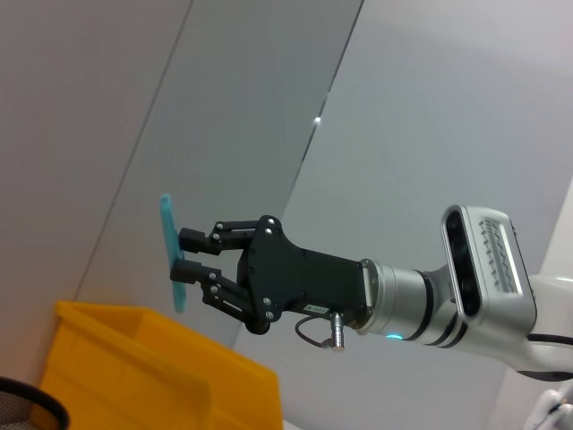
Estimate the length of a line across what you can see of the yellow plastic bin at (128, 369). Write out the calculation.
Actual span ~ 20.5 cm
Opposite edges: (47, 365), (260, 365)
Span in the image = 260 - 47 = 213 px
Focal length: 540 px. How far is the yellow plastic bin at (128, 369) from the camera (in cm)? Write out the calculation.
Depth = focal length * actual span / span in the image = 540 * 20.5 / 213 = 52.0 cm
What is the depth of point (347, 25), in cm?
92.6
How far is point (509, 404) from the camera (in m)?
0.76
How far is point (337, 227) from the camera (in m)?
0.89
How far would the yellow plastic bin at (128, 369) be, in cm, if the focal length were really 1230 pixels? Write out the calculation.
Depth = focal length * actual span / span in the image = 1230 * 20.5 / 213 = 118.4 cm
